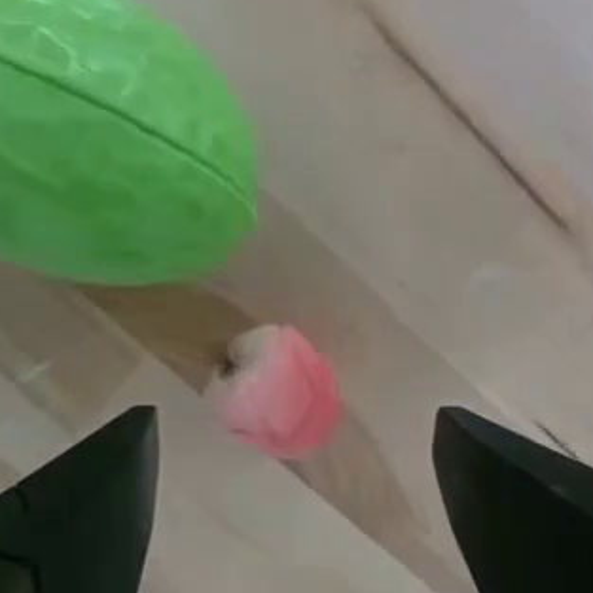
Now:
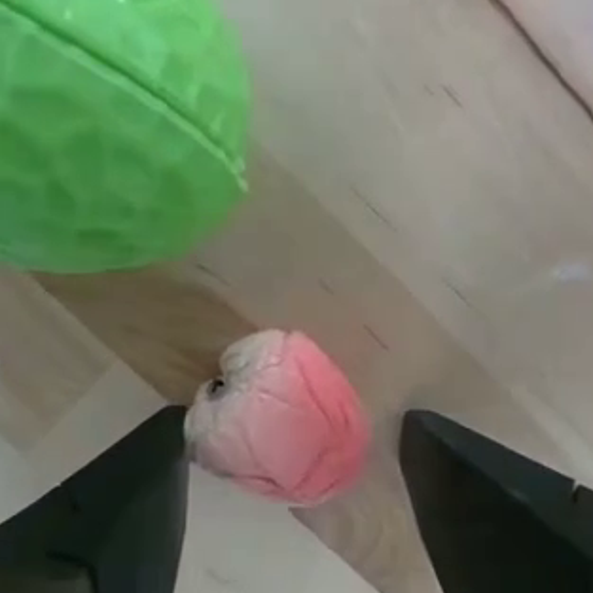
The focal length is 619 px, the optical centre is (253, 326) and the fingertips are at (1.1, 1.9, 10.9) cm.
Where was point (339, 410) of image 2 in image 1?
[321, 382]
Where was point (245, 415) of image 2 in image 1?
[250, 388]
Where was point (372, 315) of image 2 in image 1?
[345, 310]
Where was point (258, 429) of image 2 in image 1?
[260, 397]
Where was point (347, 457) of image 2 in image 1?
[327, 418]
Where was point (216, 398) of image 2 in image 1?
[228, 377]
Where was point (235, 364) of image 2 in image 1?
[241, 351]
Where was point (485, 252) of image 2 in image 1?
[427, 260]
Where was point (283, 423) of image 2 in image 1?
[279, 393]
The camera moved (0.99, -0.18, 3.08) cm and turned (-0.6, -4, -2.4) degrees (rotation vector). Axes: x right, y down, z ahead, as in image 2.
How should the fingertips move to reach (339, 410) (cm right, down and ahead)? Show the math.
In image 1: (321, 382)
Lens distortion: small
Corrected for the turn = (321, 382) rotated by (0.6, 4, 2.4) degrees = (363, 380)
Disparity in y = 380 - 410 = -30 px
Pixels from centre = 380 - 326 = 54 px
Depth = (focal length * move down - pixels from centre * move ahead) / disparity = (619 * (-0.18) - 54 * 3.08) / (-30) = (-111.42 - 166.32) / (-30) = -277.74 / (-30) = 9.3 cm
Right of the camera = (x - centre x) * depth / focal length = (339 - 253) * 9.3 / 619 = 1.3 cm
Down from the camera = (y - centre y) * depth / focal length = (410 - 326) * 9.3 / 619 = 1.3 cm
Offset = (right, down, depth) - fingertips = (1.3, 1.3, 9.3) - (1.1, 1.9, 10.9) = (0.2, -0.6, -1.6) cm
Between the fingers? maybe
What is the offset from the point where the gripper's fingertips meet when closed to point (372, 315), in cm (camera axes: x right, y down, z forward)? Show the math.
In image 1: (345, 310)
Lens distortion: small
Corrected for the turn = (345, 310) rotated by (0.6, 4, 2.4) degrees = (390, 308)
Disparity in x = 390 - 372 = 18 px
Pixels from centre = 390 - 253 = 137 px
Depth = (focal length * move right - pixels from centre * move ahead) / disparity = (619 * 0.99 - 137 * 3.08) / 18 = (612.81 - 421.96) / 18 = 190.85 / 18 = 10.6 cm
Right of the camera = (x - centre x) * depth / focal length = (372 - 253) * 10.6 / 619 = 2.0 cm
Down from the camera = (y - centre y) * depth / focal length = (315 - 326) * 10.6 / 619 = -0.2 cm
Offset = (right, down, depth) - fingertips = (2.0, -0.2, 10.6) - (1.1, 1.9, 10.9) = (0.9, -2.1, -0.3) cm
Between the fingers? no
